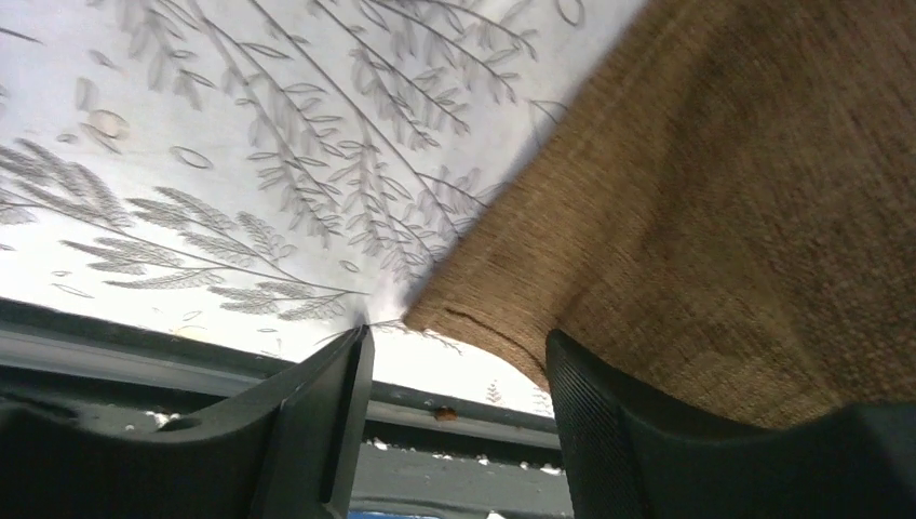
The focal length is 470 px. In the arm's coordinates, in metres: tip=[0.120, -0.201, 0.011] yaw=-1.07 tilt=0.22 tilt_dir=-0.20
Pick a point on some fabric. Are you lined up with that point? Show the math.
Fabric: pixel (698, 235)
Going straight down, the gripper lands at: (453, 322)
Offset right in the image ≈ 0.063 m
Offset up in the image ≈ 0.038 m
Image right, in the arm's axes = (cos(yaw), sin(yaw)) = (cos(-1.07), sin(-1.07)) = (0.480, -0.877)
Image up, in the arm's axes = (-sin(yaw), cos(yaw)) = (0.877, 0.480)
Move = offset right · image right + offset up · image up = 0.063 · (0.480, -0.877) + 0.038 · (0.877, 0.480) = (0.064, -0.037) m
Target = tip + move = (0.120, -0.201) + (0.064, -0.037) = (0.184, -0.238) m
Length of the move = √(0.064² + (-0.037)²) = 0.074 m
Lined up (within 0.02 m)? 0.074 ≥ 0.02, so no
